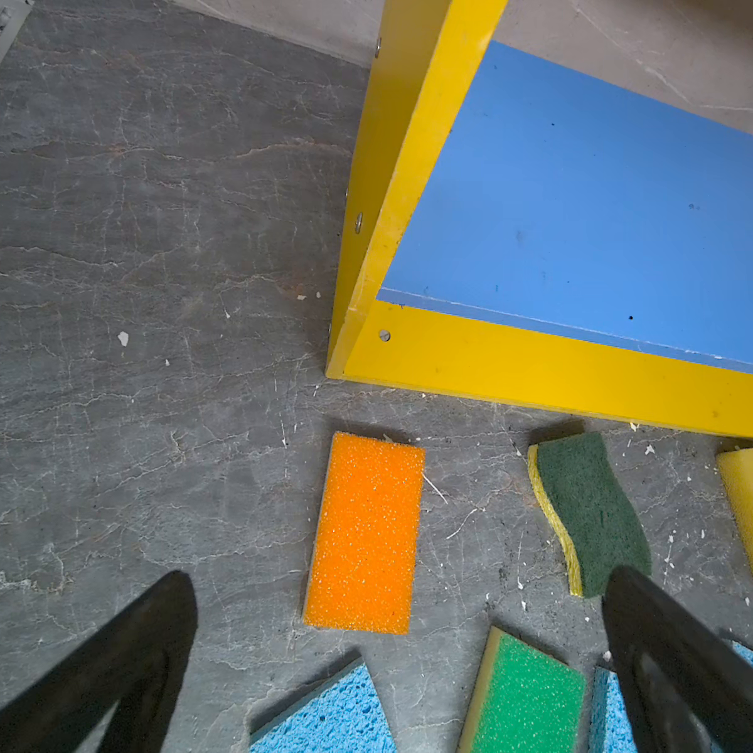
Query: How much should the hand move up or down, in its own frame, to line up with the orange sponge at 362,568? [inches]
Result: The gripper's vertical error to the orange sponge at 362,568, expressed in its own frame, is 6.0 in down.
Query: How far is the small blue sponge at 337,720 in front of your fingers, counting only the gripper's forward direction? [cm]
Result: Roughly 7.3 cm.
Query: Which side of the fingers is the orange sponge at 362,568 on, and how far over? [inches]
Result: 1.0 in left, roughly.
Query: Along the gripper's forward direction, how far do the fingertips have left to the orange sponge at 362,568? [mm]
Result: That'd be 128 mm.
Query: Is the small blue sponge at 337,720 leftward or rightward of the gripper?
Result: Confirmed: left.
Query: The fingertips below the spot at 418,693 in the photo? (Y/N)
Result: N.
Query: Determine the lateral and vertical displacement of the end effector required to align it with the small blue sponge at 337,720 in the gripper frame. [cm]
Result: The gripper should go 3.9 cm left and 20.9 cm down.
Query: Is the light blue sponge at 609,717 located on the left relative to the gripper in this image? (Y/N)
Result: N.
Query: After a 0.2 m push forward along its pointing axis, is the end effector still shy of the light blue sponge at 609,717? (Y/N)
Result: N.
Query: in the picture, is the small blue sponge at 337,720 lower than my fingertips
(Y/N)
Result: Y.
